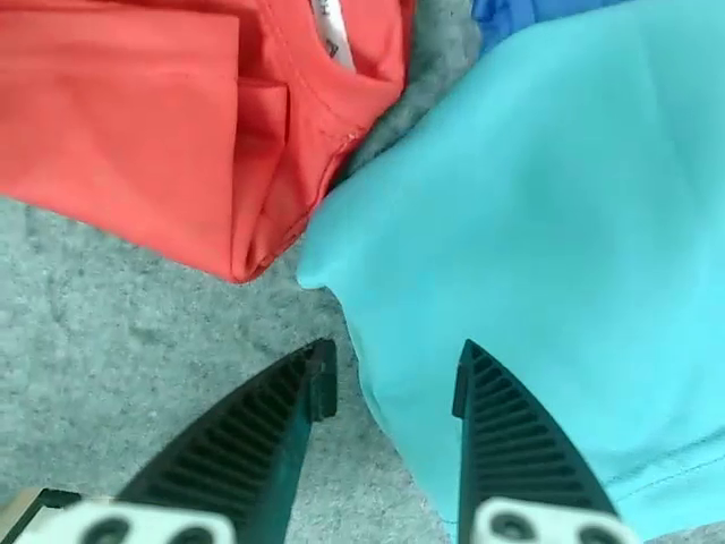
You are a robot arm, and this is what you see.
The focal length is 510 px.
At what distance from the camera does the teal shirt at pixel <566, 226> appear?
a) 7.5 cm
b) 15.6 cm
b)
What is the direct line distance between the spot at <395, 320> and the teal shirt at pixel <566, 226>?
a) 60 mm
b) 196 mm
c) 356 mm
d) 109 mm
a)
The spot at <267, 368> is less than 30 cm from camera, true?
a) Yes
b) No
a)
